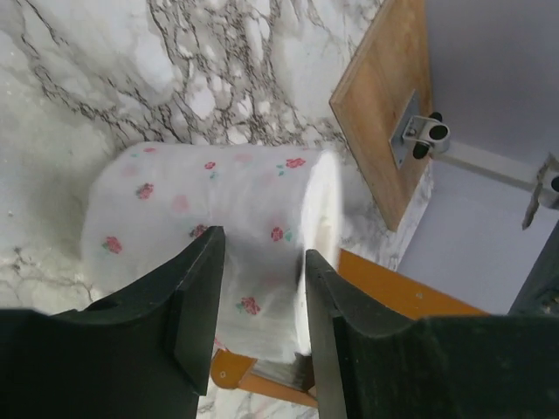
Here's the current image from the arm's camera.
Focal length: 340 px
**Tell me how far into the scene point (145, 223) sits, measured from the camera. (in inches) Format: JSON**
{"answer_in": 6.6}

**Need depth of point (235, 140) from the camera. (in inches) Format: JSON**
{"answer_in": 11.2}

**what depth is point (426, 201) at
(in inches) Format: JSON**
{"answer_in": 37.0}

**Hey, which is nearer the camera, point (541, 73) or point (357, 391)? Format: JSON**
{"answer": "point (357, 391)"}

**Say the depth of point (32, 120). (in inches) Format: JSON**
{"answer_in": 6.6}

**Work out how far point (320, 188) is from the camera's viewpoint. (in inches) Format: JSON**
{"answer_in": 6.8}

